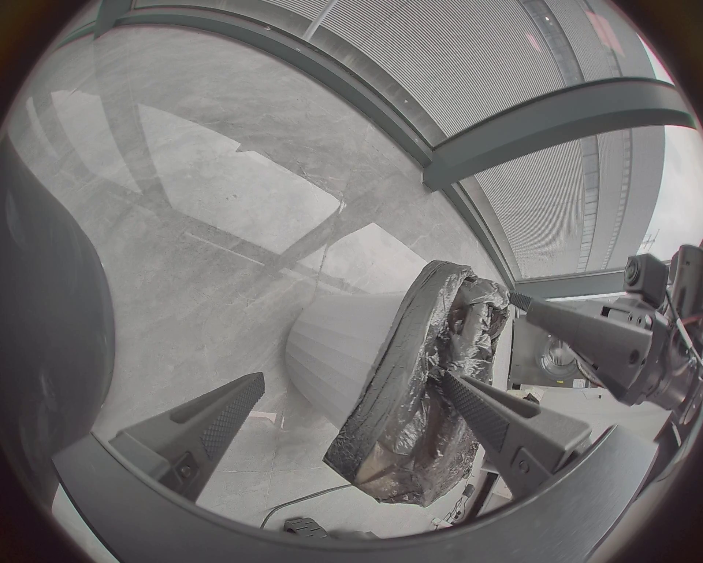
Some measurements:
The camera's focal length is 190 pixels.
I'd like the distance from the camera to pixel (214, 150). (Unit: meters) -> 0.228 meters
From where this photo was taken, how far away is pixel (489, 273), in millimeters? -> 978 millimeters
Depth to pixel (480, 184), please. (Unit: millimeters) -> 651 millimeters
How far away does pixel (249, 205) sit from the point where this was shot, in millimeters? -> 265 millimeters
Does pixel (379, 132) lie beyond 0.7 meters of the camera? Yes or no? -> no
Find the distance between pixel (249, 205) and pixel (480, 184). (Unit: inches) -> 33.6 inches
